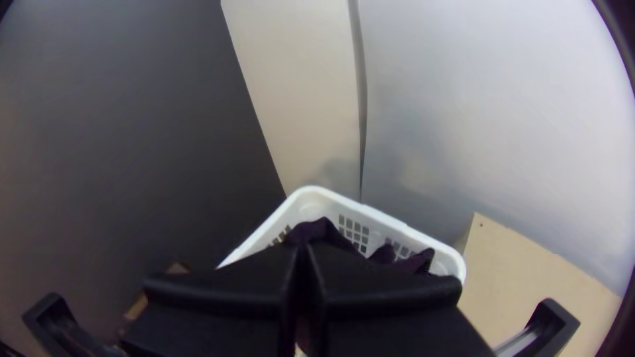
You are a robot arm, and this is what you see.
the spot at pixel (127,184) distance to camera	669 mm
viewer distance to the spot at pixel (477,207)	514 mm
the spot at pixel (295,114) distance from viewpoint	843 mm
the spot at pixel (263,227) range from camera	490 mm
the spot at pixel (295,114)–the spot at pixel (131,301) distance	1191 mm
